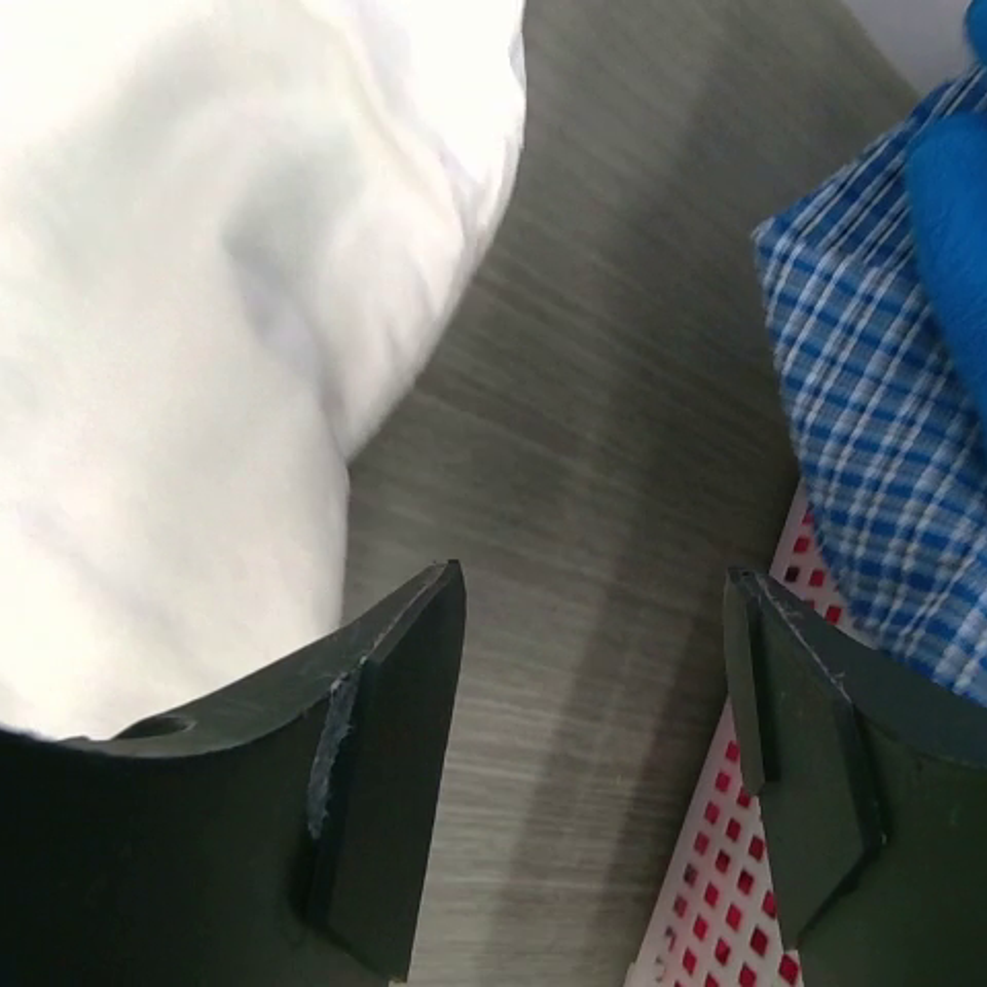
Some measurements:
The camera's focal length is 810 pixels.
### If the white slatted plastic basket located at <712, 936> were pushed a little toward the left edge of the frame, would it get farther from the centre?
no

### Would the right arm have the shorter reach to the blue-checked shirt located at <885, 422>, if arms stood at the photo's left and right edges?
yes

